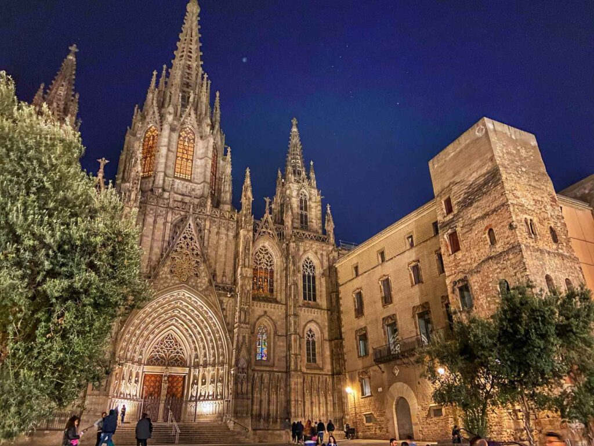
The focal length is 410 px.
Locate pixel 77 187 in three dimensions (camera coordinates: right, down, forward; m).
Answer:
(-6.07, -0.99, 11.32)

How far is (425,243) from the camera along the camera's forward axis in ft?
74.4

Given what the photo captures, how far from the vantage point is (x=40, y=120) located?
11461mm

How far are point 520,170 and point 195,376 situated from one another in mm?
21193

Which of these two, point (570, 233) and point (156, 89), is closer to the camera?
point (570, 233)

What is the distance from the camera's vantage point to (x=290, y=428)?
932 inches

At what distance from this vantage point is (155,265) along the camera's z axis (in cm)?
2581

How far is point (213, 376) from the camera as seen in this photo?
24734 mm

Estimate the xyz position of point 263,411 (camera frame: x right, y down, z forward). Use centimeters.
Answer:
(-205, 1158, 2519)

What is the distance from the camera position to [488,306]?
56.2 feet

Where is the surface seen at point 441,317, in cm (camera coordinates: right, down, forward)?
(728, 474, 2059)

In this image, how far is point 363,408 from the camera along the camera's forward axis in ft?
80.7

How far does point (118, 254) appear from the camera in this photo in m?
12.0

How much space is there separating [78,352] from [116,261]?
2.66m

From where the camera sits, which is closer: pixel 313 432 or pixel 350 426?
pixel 313 432

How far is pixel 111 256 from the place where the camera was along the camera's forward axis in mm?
11922

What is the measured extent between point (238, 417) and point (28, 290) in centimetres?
1645

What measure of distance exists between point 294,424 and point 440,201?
1343 cm

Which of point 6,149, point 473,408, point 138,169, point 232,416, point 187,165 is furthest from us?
point 187,165

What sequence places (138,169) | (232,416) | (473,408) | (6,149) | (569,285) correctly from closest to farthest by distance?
(6,149) < (473,408) < (569,285) < (232,416) < (138,169)

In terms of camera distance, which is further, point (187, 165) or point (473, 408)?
point (187, 165)

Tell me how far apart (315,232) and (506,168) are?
17.5 meters

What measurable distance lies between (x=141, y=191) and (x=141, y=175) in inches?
47.2
